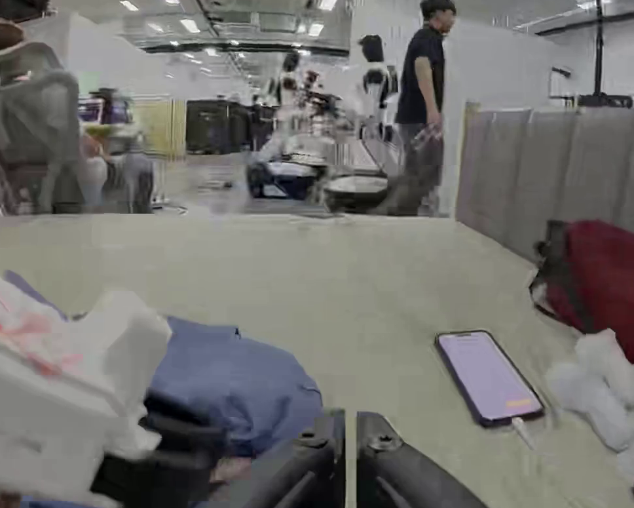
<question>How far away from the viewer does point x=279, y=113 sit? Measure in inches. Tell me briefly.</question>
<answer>It's about 139.0 inches away.</answer>
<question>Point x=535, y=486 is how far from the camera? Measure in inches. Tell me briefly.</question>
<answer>That's 9.1 inches.</answer>
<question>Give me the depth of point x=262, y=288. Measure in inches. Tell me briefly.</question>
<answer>About 23.3 inches from the camera.</answer>
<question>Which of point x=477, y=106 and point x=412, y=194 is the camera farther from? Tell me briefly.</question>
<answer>My answer is point x=412, y=194.</answer>
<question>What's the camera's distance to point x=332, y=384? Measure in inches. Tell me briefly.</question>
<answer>Point x=332, y=384 sits about 14.7 inches away.</answer>
